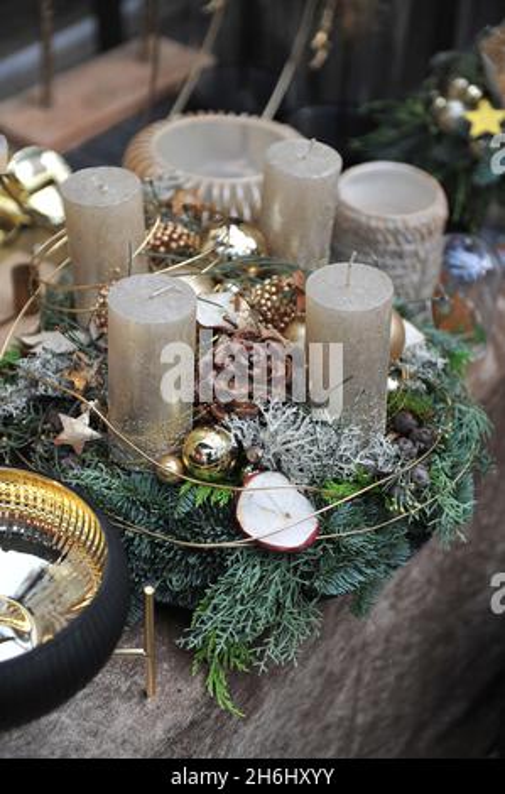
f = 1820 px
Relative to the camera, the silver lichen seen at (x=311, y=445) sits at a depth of 1.39 m.
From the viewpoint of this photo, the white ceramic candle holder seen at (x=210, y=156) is 1.77 m away.
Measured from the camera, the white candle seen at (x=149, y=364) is 1.34 m away.
